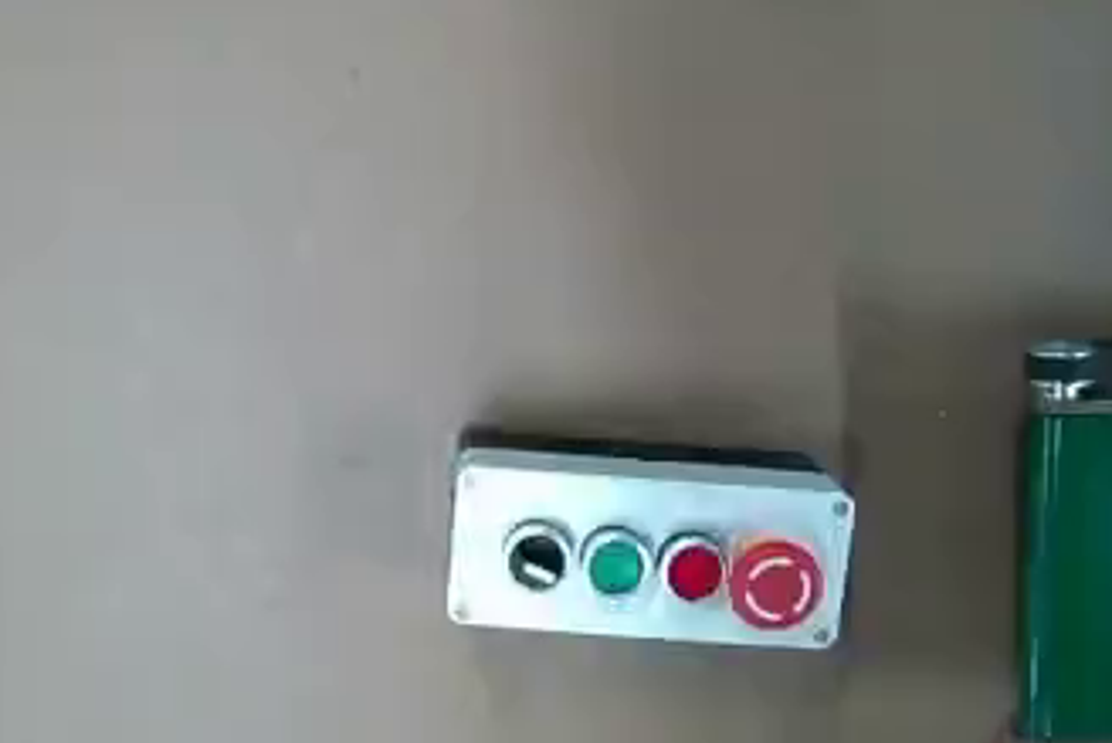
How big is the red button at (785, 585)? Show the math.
Real size ≈ 3.6 cm
Edges: (733, 585), (822, 585)
Size in pixels = 822 − 733 = 89 px
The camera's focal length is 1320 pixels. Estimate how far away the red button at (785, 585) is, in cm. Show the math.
Distance = focal length × real size ÷ size in pixels = 1320 × 3.6 ÷ 89 = 53.4 cm
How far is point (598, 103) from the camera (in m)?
0.59
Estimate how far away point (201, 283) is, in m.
0.61
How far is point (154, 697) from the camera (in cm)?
64.3
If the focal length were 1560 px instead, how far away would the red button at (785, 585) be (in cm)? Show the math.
Distance = focal length × real size ÷ size in pixels = 1560 × 3.6 ÷ 89 = 63.1 cm
